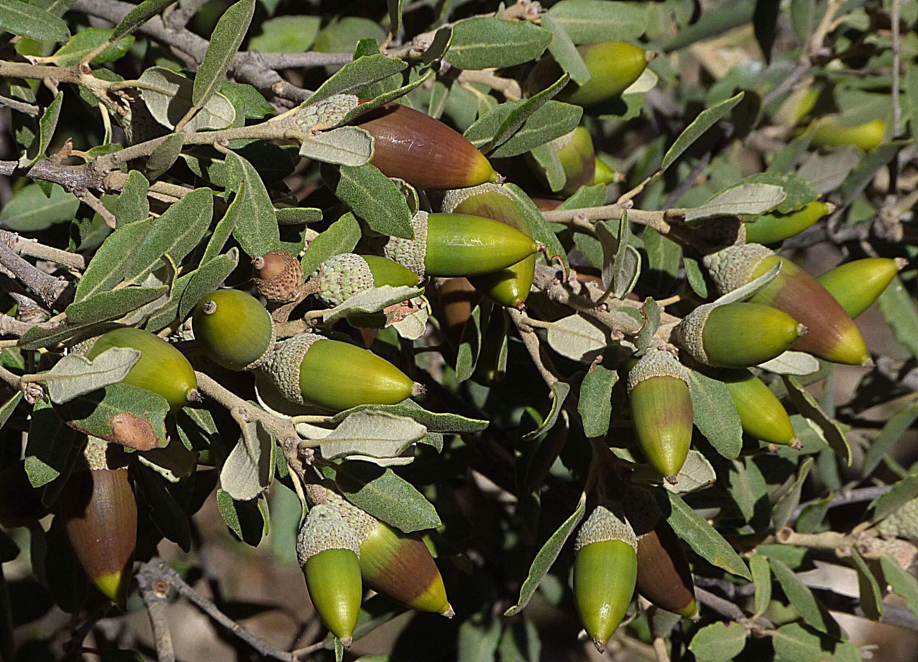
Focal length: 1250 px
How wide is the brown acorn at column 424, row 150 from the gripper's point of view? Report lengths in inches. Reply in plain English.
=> For the brown acorn at column 424, row 150, the width is 0.5 inches.
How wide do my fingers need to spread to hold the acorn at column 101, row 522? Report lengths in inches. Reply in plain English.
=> The acorn at column 101, row 522 is roughly 0.5 inches across.
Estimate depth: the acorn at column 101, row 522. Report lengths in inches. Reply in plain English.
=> The acorn at column 101, row 522 appears at a camera distance of 8.9 inches.
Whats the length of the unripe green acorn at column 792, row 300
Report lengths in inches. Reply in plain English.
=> Tip to tip, the unripe green acorn at column 792, row 300 measures about 1.4 inches.
